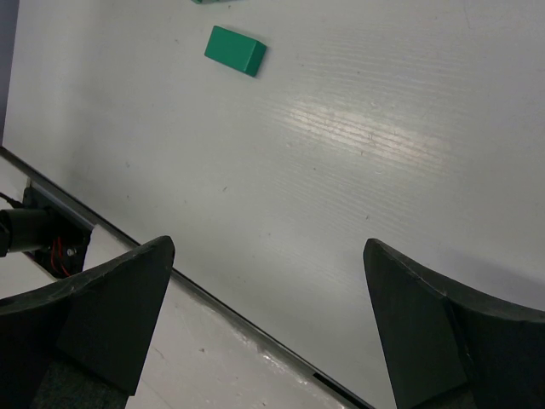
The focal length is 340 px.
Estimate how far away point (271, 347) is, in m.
0.305
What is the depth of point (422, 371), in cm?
8.6
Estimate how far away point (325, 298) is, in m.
0.276
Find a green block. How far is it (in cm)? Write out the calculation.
Location: (232, 48)
Endpoints: (229, 66), (241, 35)
Size in the image = √((241 − 229)² + (66 − 35)²) = 33 px
True size ≈ 2.9 cm
Depth = focal length × true size / size in the image = 340 × 2.9 / 33 = 29.9 cm
